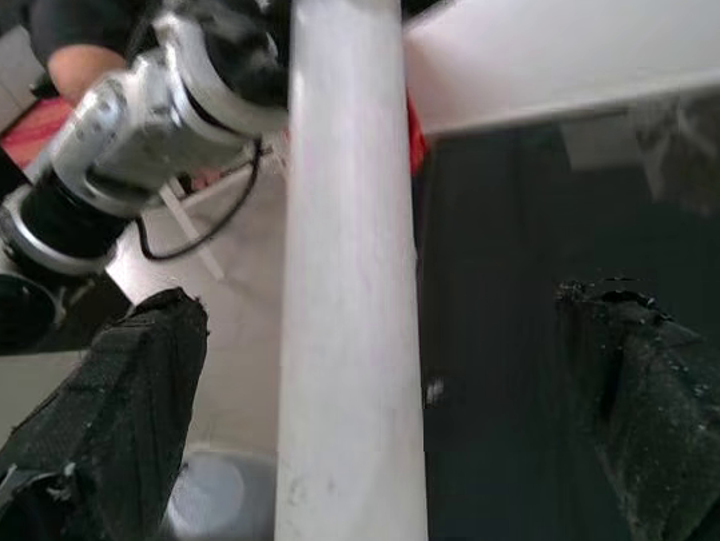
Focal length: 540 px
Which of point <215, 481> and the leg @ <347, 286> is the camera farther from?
point <215, 481>

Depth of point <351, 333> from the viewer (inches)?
4.8in

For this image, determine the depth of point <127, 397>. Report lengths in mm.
70mm

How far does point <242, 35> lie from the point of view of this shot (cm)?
18.8cm

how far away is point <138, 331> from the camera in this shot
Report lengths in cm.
8.1cm

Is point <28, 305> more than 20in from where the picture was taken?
no

